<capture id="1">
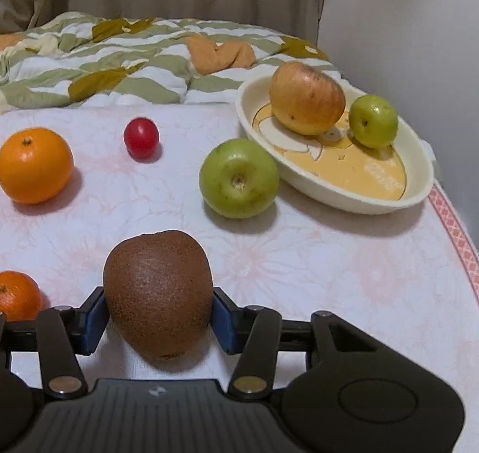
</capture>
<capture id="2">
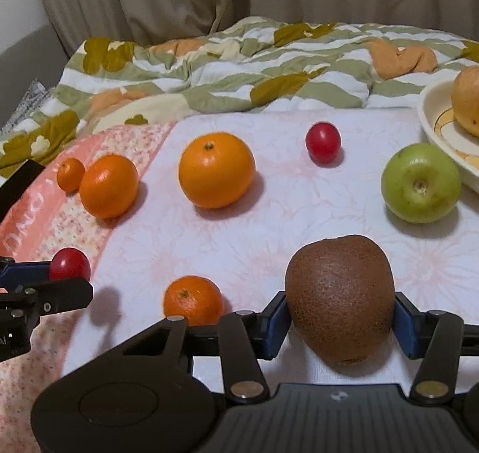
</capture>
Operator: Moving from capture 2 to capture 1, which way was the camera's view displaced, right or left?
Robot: right
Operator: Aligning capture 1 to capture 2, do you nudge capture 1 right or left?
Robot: right
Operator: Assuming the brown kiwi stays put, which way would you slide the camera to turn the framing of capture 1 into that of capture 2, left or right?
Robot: left
